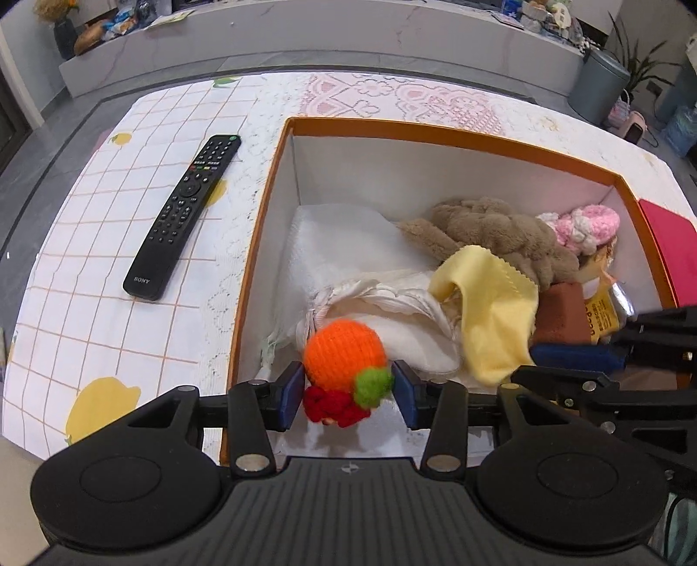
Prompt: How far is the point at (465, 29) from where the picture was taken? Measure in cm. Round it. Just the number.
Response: 111

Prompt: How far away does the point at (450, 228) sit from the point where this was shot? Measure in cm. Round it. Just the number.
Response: 21

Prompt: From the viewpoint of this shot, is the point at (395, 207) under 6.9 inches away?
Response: No

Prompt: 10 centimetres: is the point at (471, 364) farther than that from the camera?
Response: Yes

